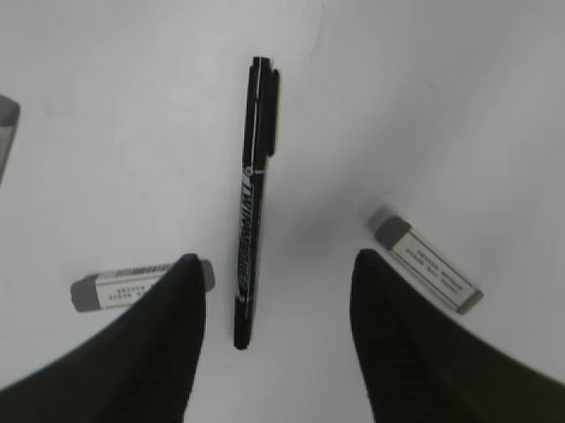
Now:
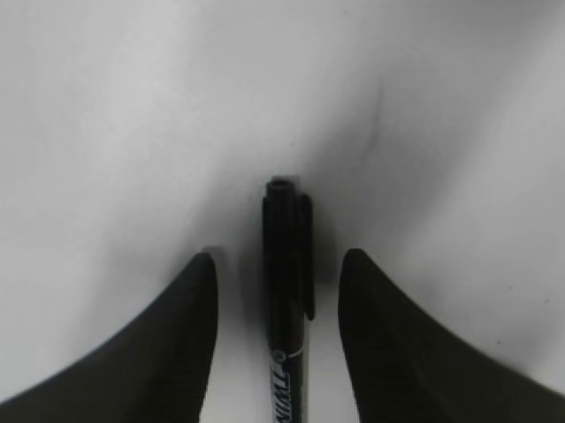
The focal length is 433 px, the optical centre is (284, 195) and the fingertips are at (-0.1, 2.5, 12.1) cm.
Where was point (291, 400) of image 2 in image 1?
[253, 206]
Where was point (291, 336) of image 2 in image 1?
[257, 157]
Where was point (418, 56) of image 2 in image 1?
out of view
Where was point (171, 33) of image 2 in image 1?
out of view
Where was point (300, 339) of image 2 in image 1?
[262, 164]
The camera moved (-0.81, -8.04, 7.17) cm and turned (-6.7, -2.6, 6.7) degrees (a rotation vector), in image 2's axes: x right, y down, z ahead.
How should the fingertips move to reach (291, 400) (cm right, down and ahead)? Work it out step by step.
Match in image 1: (253, 206)
Lens distortion: small
Corrected for the turn = (253, 206) rotated by (6.7, 2.6, -6.7) degrees = (271, 158)
Parallax in y = 158 - 400 = -242 px
Pixels from centre = 158 - 195 = -37 px
Depth = (focal length * move down - pixels from centre * move ahead) / parallax = (433 * (-8.04) - (-37) * 7.17) / (-242) = (-3481.32 - (-265.29)) / (-242) = -3216.03 / (-242) = 13.3 cm
Right of the camera = (x - centre x) * depth / focal length = (291 - 284) * 13.3 / 433 = 0.2 cm
Down from the camera = (y - centre y) * depth / focal length = (400 - 195) * 13.3 / 433 = 6.3 cm
Offset = (right, down, depth) - fingertips = (0.2, 6.3, 13.3) - (-0.1, 2.5, 12.1) = (0.3, 3.8, 1.2) cm
Would the fingertips close on that exact spot? no
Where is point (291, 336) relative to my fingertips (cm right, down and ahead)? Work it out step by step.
Match in image 1: (257, 157)
Lens distortion: small
Corrected for the turn = (257, 157) rotated by (6.7, 2.6, -6.7) degrees = (269, 108)
Parallax in y = 108 - 336 = -228 px
Pixels from centre = 108 - 195 = -87 px
Depth = (focal length * move down - pixels from centre * move ahead) / parallax = (433 * (-8.04) - (-87) * 7.17) / (-228) = (-3481.32 - (-623.79)) / (-228) = -2857.53 / (-228) = 12.5 cm
Right of the camera = (x - centre x) * depth / focal length = (291 - 284) * 12.5 / 433 = 0.2 cm
Down from the camera = (y - centre y) * depth / focal length = (336 - 195) * 12.5 / 433 = 4.1 cm
Offset = (right, down, depth) - fingertips = (0.2, 4.1, 12.5) - (-0.1, 2.5, 12.1) = (0.3, 1.6, 0.4) cm
Would the fingertips close on that exact spot? maybe
